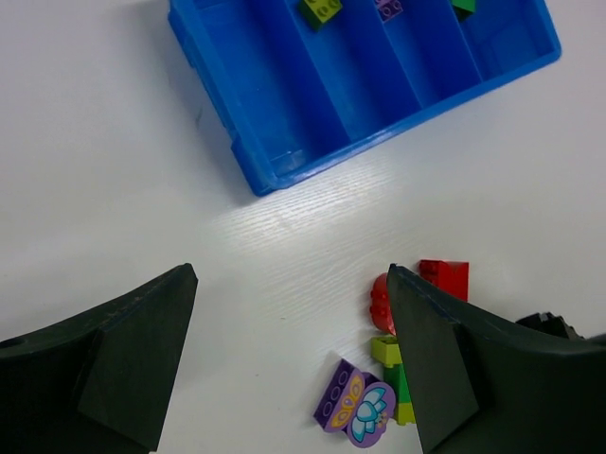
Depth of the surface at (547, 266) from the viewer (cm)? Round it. 47
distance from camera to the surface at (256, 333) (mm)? 351
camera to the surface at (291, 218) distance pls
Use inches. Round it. 14
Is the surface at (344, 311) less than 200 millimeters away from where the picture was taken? no
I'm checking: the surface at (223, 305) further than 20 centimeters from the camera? yes
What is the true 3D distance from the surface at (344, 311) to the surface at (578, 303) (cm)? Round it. 33
